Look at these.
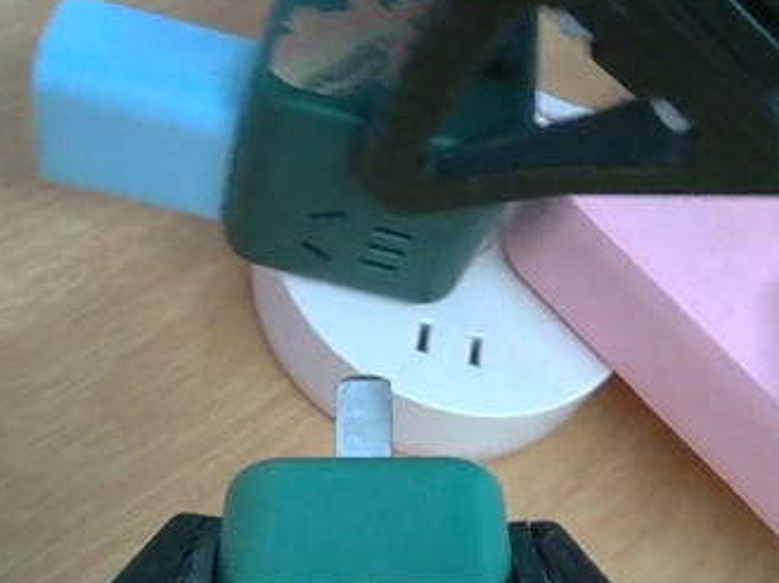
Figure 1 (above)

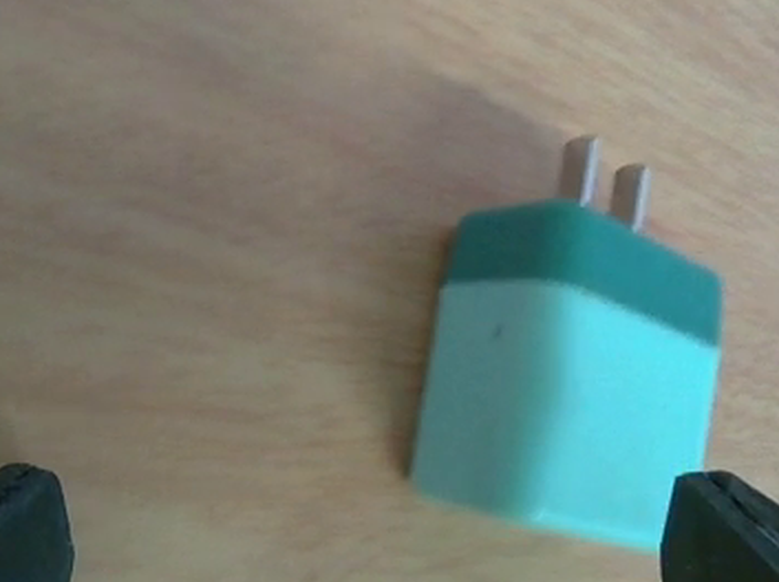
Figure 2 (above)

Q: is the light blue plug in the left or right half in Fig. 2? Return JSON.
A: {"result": "right"}
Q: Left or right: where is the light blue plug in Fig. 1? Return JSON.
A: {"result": "left"}
